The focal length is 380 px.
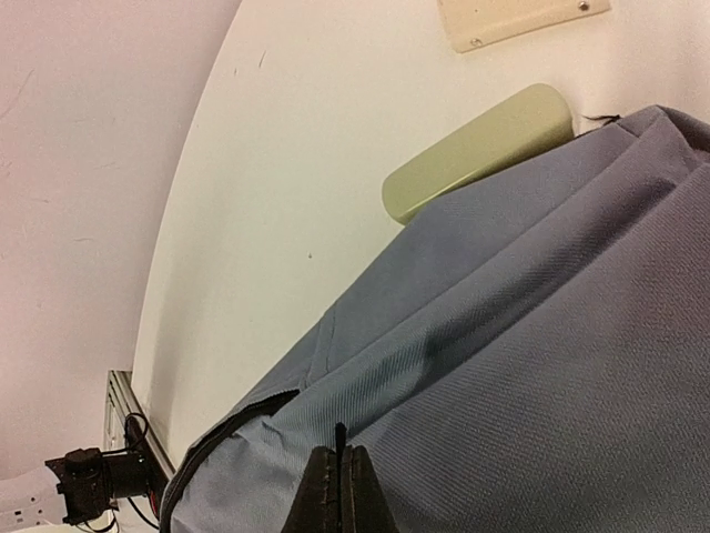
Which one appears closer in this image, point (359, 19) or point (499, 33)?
point (499, 33)

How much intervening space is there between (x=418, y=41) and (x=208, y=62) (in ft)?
1.34

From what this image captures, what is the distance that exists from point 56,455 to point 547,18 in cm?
88.1

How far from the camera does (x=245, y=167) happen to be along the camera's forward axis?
371mm

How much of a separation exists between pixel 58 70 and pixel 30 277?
11.45 inches

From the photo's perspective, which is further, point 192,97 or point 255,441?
point 192,97

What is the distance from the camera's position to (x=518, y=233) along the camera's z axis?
133mm

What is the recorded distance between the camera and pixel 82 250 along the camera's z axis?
468 millimetres

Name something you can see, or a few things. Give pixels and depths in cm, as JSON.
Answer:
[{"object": "pale green case", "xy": [477, 150], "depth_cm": 16.3}]

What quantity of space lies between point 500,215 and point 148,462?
52.2cm

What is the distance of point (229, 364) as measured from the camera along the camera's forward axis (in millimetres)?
346

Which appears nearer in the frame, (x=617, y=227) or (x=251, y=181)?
(x=617, y=227)

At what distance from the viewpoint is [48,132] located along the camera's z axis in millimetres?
381

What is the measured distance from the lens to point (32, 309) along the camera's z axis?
0.43 meters

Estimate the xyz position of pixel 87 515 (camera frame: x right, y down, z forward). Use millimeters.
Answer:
(-314, 300, 319)

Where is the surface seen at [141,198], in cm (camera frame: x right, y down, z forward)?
(-30.8, -10.4, 51.0)

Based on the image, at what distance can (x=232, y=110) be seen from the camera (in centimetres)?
41.7

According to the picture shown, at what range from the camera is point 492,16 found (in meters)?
0.18
